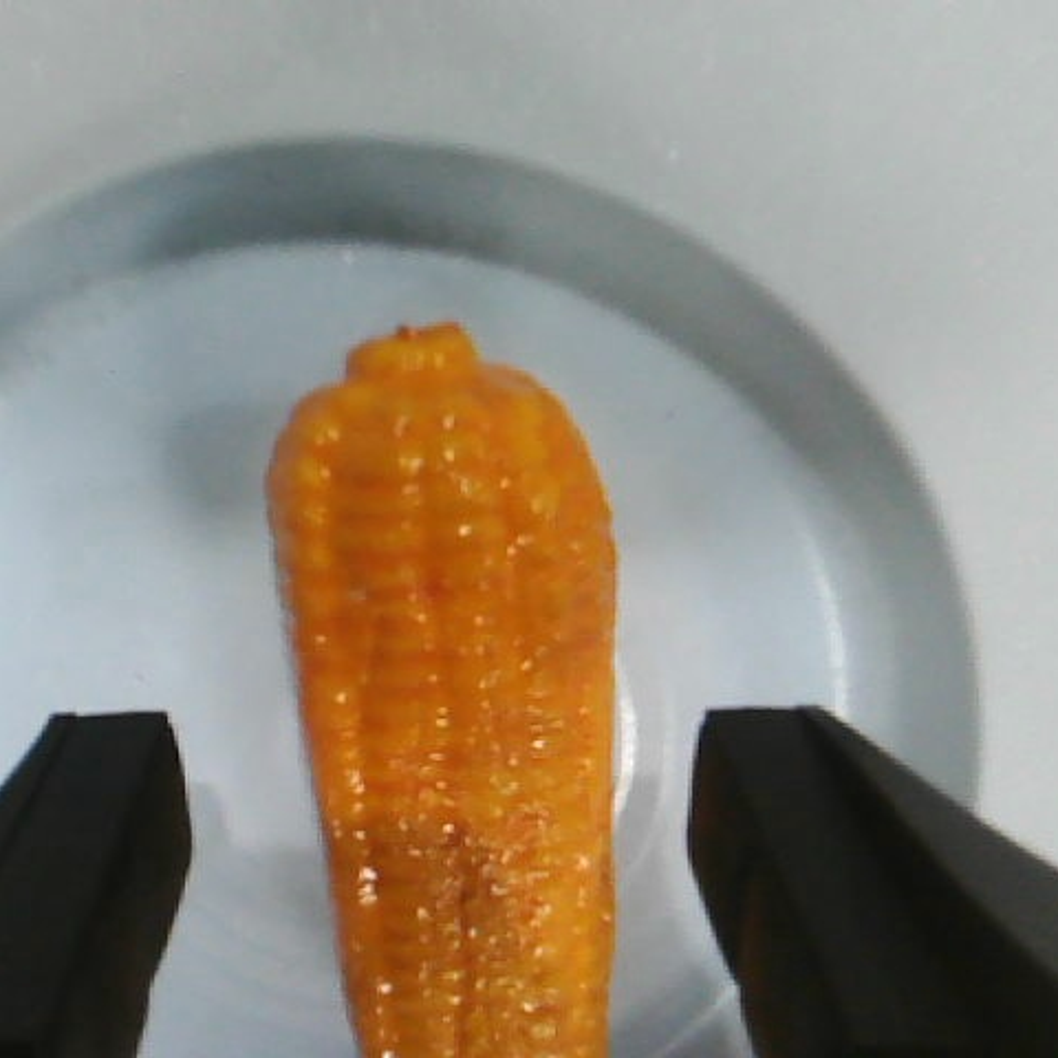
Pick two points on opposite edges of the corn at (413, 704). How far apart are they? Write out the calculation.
Actual span: about 4.1 cm
Opposite edges: (305, 721), (610, 675)
Apparent span = sqrt((610 - 305)^2 + (721 - 675)^2) = 308 px
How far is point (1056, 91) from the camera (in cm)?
15.5
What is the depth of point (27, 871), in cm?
8.6
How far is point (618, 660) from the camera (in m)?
0.18
